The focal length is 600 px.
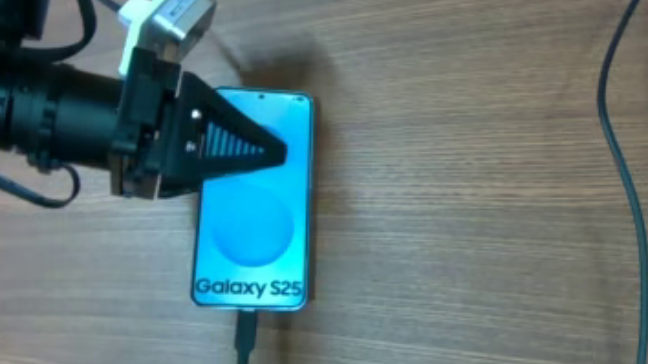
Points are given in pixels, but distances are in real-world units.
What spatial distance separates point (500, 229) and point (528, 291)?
0.038 meters

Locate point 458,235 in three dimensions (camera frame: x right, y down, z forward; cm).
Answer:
(7.8, 3.1, 33.7)

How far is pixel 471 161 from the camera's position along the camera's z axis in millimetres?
346

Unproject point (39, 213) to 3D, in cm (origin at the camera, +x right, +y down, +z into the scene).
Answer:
(-23.6, 2.6, 51.8)

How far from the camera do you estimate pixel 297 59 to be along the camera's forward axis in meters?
0.431

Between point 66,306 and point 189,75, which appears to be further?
point 66,306

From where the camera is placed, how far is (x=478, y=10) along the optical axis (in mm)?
371

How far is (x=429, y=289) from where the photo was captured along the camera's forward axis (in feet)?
1.103

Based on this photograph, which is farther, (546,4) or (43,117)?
(546,4)

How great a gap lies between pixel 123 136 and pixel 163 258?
14.1cm

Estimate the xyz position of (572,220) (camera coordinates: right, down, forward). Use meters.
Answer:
(0.134, 0.021, 0.308)

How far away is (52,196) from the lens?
51.3 cm

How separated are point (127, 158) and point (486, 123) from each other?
0.203 meters

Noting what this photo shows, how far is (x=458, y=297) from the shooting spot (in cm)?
32.7

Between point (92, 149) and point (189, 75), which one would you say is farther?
point (189, 75)

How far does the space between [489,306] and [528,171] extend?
0.260 feet

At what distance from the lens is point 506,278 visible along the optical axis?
31.7 cm

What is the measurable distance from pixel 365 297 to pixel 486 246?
7.9 centimetres

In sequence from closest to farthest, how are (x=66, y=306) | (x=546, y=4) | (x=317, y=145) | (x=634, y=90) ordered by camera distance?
(x=634, y=90) < (x=546, y=4) < (x=317, y=145) < (x=66, y=306)

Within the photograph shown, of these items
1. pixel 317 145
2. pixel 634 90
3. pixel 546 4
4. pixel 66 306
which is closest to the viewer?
pixel 634 90

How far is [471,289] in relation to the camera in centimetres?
32.5

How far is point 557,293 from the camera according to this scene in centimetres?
30.2

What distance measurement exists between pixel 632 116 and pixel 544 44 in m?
0.069
